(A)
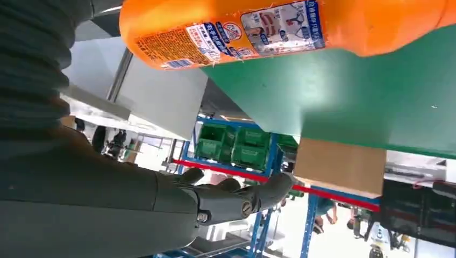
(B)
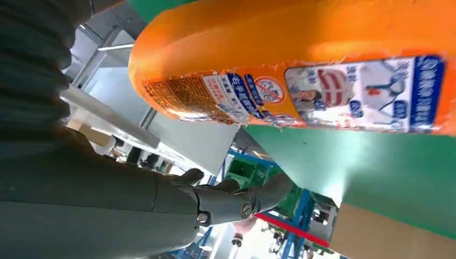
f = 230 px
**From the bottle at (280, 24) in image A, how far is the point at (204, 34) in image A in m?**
0.060

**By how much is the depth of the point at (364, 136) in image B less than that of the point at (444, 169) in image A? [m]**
0.391

